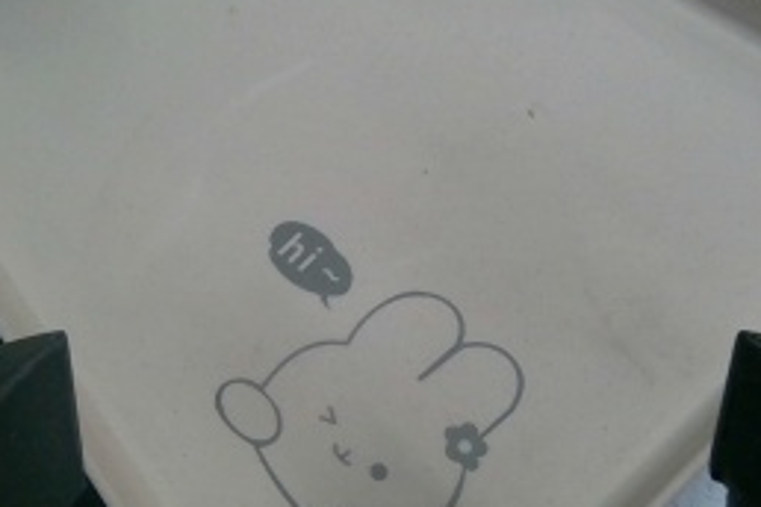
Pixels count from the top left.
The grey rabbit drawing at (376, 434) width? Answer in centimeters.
around 7.0cm
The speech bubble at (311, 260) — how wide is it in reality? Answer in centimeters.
around 1.8cm
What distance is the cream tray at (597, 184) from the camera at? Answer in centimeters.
around 20.3cm
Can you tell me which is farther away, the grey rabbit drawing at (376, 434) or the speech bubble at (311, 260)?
the speech bubble
